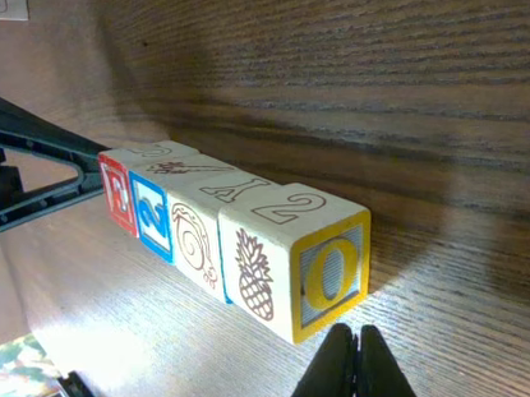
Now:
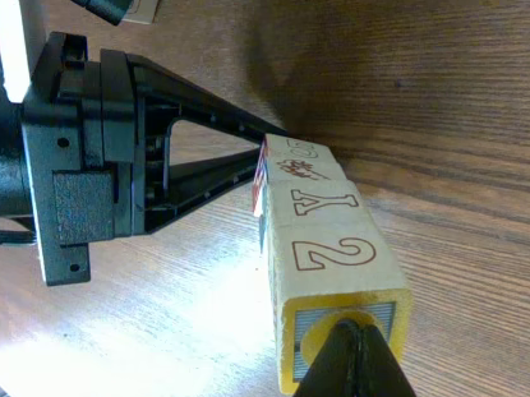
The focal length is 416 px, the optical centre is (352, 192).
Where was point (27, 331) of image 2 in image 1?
[46, 306]
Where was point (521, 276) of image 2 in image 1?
hidden
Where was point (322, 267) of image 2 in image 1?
moved
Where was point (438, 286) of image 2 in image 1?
hidden
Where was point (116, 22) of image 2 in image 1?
moved
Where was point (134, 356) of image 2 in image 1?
[94, 322]
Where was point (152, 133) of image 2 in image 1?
moved
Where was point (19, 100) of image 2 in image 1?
out of view
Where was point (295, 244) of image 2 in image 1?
moved
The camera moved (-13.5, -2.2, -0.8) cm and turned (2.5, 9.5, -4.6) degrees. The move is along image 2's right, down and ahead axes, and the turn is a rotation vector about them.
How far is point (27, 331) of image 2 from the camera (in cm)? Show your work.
Same point in image 1: (46, 306)
Lens distortion: small
Without the rotation = (46, 306) rotated by (-2.5, -9.5, 4.6) degrees = (-93, 313)
Shift in x = -93 − 27 = -120 px
Pixels from centre = -93 − 352 = -445 px
Depth = (focal length × move right − pixels from centre × move ahead) / shift = (416 × (-13.5) − (-445) × (-0.8)) / (-120) = (-5616 − 356) / (-120) = -5972 / (-120) = 49.8 cm
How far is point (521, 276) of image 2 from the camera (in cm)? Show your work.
Same point in image 1: hidden, so can't triangulate
Estimated depth ≈ 16.1 cm
